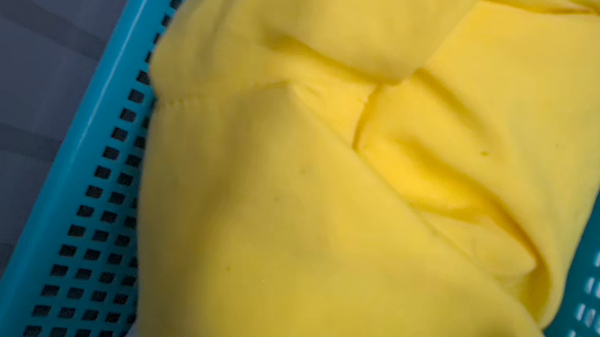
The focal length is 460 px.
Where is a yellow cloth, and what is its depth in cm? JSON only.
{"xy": [398, 57], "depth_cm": 10.3}
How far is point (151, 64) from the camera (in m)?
0.123
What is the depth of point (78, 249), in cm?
24.4
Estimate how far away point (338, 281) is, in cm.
9.3
